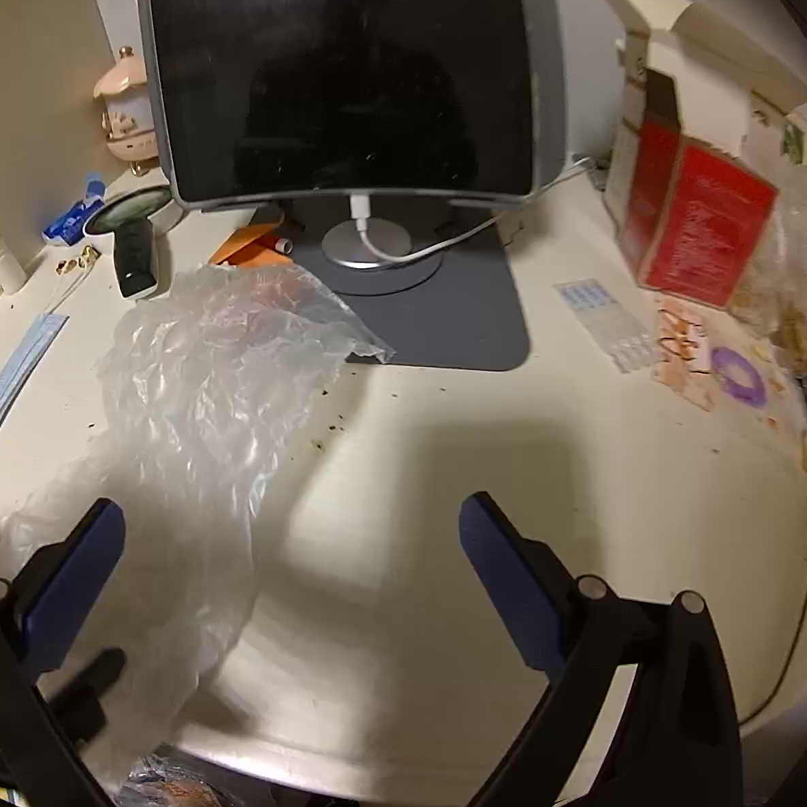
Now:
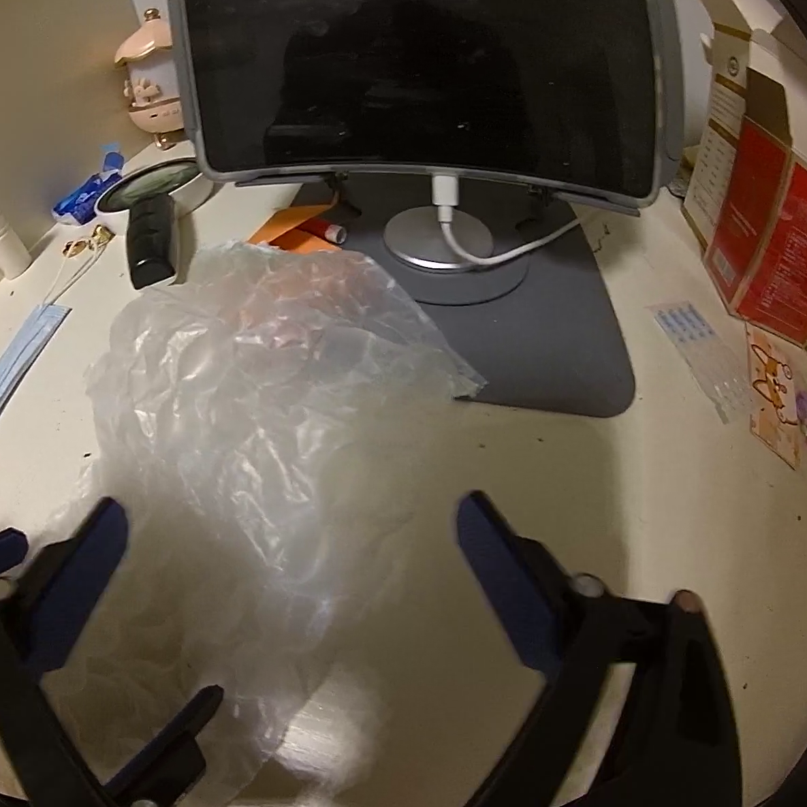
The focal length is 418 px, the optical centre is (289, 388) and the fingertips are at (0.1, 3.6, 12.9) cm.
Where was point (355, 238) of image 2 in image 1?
[299, 248]
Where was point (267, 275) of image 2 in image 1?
[226, 285]
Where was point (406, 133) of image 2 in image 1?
[329, 165]
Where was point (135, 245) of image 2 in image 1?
[122, 261]
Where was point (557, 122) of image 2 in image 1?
[447, 144]
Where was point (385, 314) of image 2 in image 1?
[313, 306]
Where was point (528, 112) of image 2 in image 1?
[423, 139]
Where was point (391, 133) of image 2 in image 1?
[318, 166]
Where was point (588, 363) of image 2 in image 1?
[489, 332]
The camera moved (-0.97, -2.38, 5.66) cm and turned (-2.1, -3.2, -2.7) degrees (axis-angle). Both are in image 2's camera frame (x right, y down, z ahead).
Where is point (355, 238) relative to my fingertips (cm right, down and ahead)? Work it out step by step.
Match in image 1: (299, 248)
Lens distortion: too large to triangulate
Depth by eye ≈ 23.3 cm
Right of the camera ≈ 3.9 cm
Down from the camera ≈ -8.9 cm
From the fingertips = (right, down, depth) - fingertips = (3.9, -8.9, 23.3) - (0.1, 3.6, 12.9) = (3.8, -12.5, 10.4) cm
Would the fingertips close on that exact spot? no
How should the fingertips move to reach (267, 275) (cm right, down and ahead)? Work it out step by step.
Match in image 1: (226, 285)
Lens distortion: too large to triangulate
Depth by eye ≈ 16.3 cm
Right of the camera = (x - centre x) × depth / focal length = (267 - 289) × 16.3 / 418 = -0.9 cm
Down from the camera = (y - centre y) × depth / focal length = (275 - 388) × 16.3 / 418 = -4.4 cm
From the fingertips = (right, down, depth) - fingertips = (-0.9, -4.4, 16.3) - (0.1, 3.6, 12.9) = (-1.0, -8.0, 3.4) cm
Would the fingertips close on that exact spot? no
